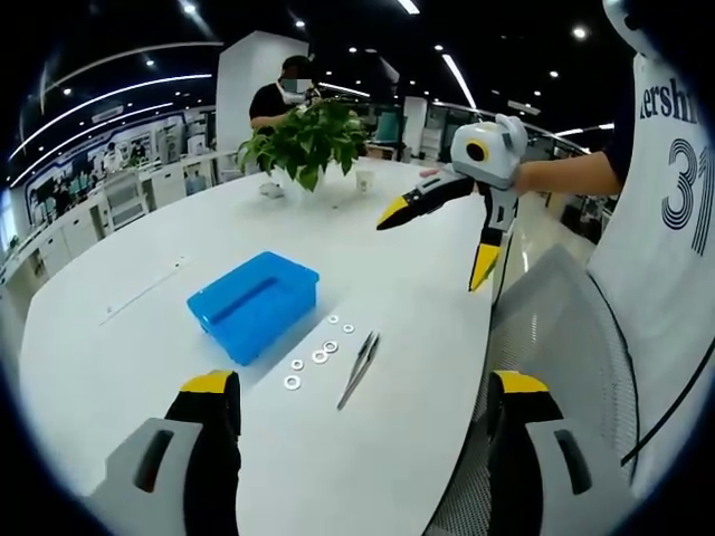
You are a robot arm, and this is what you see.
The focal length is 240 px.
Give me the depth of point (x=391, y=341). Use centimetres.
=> 31.0 centimetres
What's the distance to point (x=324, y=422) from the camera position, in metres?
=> 0.208 metres
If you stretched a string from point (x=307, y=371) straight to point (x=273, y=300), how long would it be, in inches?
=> 5.5 inches
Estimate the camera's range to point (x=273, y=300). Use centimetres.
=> 35.2 centimetres
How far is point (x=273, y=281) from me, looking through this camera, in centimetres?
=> 39.1 centimetres
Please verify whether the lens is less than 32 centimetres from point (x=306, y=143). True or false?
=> false
